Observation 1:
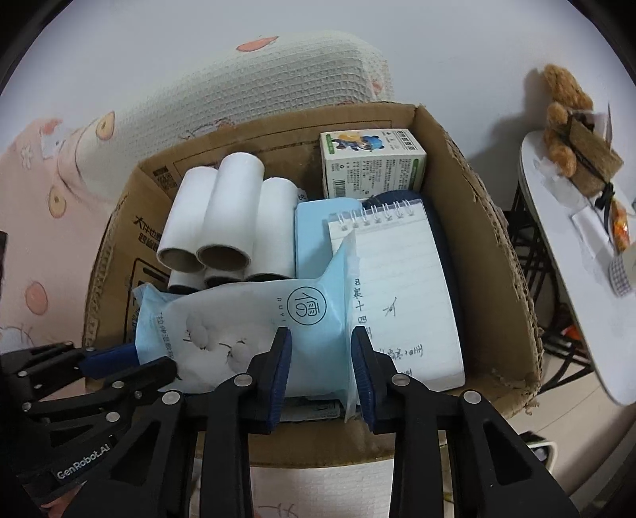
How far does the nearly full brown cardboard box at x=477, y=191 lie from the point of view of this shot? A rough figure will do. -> 0.13 meters
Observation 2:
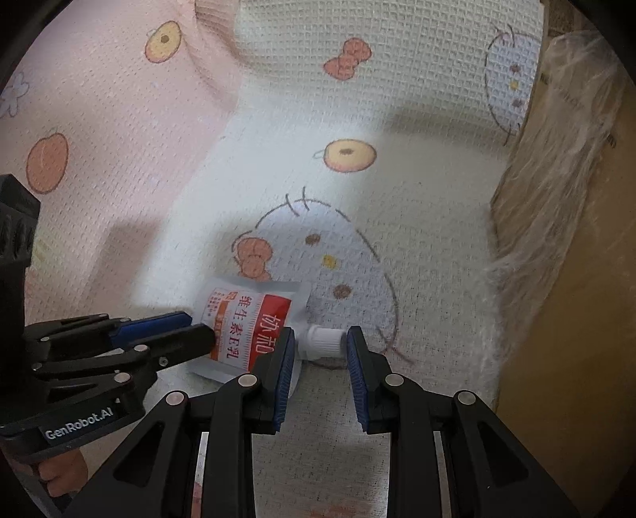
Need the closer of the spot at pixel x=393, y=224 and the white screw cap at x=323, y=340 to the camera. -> the white screw cap at x=323, y=340
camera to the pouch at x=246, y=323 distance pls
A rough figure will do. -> 0.12 meters
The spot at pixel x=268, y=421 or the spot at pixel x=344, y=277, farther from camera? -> the spot at pixel x=344, y=277
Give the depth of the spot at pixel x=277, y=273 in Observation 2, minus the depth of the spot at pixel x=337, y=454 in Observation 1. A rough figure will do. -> 0.06 meters
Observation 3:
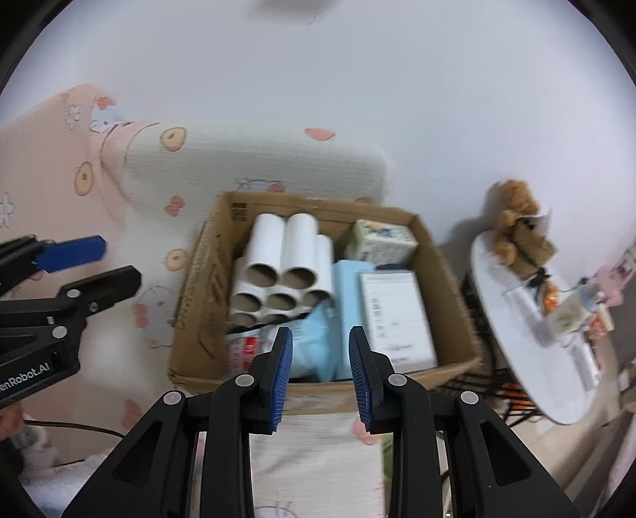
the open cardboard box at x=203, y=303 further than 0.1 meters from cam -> yes
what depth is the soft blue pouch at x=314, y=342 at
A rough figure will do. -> 0.27 meters
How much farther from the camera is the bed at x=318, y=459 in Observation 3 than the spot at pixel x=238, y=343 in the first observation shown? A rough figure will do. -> 0.14 meters
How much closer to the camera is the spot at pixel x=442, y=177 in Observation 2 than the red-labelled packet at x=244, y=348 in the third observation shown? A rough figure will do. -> 0.09 meters
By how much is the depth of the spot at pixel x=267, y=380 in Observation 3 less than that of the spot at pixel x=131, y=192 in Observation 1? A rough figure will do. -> 0.09 meters
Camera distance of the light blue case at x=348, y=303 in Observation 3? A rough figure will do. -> 0.29 meters
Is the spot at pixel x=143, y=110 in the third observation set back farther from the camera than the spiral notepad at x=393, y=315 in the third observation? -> yes
